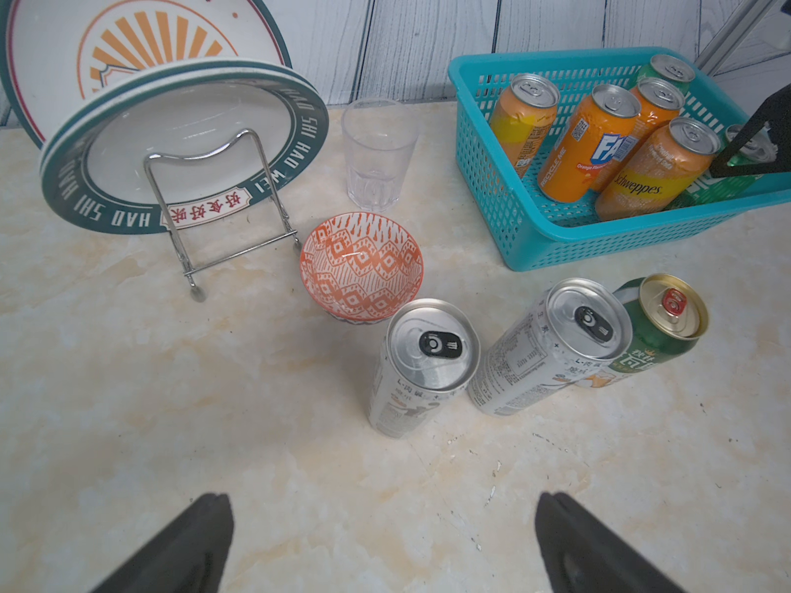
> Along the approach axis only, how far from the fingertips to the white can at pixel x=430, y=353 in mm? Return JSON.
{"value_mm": 92}
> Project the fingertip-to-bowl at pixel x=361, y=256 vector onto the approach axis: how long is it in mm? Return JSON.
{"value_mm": 281}
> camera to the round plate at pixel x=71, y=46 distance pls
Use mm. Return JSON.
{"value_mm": 219}
